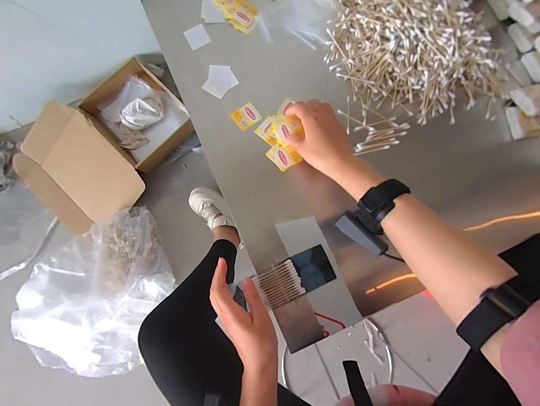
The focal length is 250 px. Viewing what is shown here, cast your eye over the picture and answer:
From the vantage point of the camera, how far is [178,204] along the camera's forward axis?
0.896 meters

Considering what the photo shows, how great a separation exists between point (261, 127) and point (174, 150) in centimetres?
57.4

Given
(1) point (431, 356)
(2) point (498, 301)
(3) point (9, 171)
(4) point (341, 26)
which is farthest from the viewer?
(3) point (9, 171)

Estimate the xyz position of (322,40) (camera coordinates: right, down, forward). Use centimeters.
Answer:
(9.5, -29.5, 45.0)

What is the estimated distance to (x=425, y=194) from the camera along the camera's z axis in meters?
1.009

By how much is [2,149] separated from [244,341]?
3.684 feet

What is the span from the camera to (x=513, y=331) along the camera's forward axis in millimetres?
196

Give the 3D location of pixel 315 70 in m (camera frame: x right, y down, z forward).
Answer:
(0.081, -0.238, 0.446)

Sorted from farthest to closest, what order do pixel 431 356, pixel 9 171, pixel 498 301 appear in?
pixel 9 171 > pixel 431 356 > pixel 498 301

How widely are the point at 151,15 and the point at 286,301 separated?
564 mm

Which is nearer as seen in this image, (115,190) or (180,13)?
(180,13)

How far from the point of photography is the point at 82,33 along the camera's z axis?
856mm

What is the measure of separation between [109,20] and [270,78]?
83.7 cm

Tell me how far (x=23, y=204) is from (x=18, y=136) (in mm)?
252

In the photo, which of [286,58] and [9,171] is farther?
[9,171]

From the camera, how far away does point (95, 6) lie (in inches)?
32.57

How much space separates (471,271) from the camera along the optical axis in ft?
0.727

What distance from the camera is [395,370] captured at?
0.794 m

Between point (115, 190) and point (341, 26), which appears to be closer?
point (341, 26)

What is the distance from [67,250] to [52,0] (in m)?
0.745

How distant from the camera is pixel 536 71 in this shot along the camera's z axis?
0.445 metres

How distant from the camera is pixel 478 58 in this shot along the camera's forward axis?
393mm

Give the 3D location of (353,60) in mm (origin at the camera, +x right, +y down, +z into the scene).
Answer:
(149, -254, 442)
